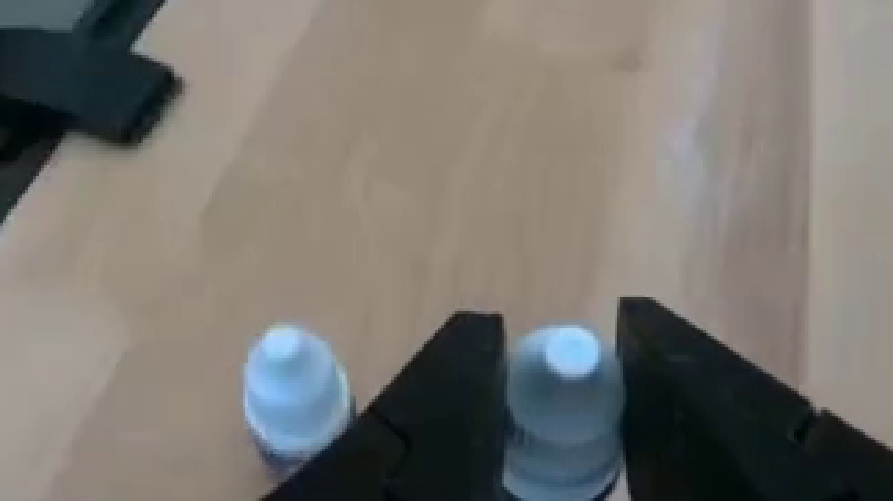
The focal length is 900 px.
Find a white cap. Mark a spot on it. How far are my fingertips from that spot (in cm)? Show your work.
Where the fingertips would meet: at (561, 331), depth ≈ 10.9 cm
White cap: at (299, 389), depth ≈ 14.0 cm
Ahead = object depth - fingertip depth = 14.0 - 10.9 = 3.1 cm
Right of the fingertips ≈ -3.8 cm
Down from the fingertips ≈ 1.4 cm
Total distance = √(ahead² + right² + down²) = √(3.1² + (-3.8)² + 1.4²) = 5.1 cm
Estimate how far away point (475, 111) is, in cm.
23.5
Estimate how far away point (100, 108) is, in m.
0.22
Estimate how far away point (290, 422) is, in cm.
14.3
